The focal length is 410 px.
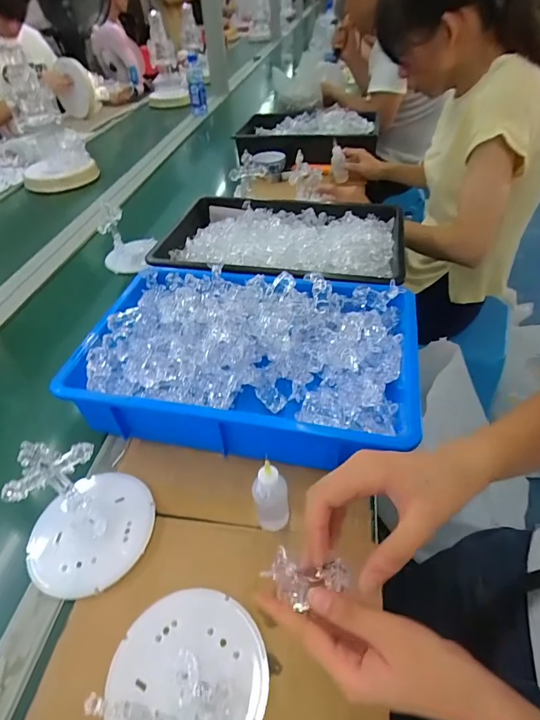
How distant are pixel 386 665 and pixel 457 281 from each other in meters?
0.816

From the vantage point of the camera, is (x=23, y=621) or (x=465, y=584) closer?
(x=23, y=621)

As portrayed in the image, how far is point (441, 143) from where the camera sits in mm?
836

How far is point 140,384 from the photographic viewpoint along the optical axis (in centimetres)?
50.2

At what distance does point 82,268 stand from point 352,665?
80.2 cm

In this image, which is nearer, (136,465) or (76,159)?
(136,465)

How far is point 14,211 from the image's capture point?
1.194m

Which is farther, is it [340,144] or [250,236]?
[340,144]

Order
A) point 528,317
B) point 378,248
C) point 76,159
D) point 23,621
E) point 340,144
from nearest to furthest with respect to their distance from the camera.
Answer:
point 23,621 < point 378,248 < point 340,144 < point 76,159 < point 528,317

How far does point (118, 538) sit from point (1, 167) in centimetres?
138.7

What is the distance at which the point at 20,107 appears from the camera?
3.794 ft

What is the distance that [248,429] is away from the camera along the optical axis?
429 mm

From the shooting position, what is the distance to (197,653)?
0.349 metres

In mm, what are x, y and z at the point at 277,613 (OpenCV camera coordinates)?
(5, 168, 271)

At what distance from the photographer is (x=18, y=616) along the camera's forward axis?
0.385 metres

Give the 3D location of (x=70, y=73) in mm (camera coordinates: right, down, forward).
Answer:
(-907, -1302, 1853)

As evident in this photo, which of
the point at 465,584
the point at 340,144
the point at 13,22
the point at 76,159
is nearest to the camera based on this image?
the point at 465,584

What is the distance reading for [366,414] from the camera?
1.570 feet

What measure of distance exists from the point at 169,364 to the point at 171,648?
298 mm

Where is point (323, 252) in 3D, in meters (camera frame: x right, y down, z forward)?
(0.089, -0.178, 0.674)

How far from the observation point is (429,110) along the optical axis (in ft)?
4.749

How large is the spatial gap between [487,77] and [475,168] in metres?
0.140

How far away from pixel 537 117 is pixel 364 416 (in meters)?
0.610
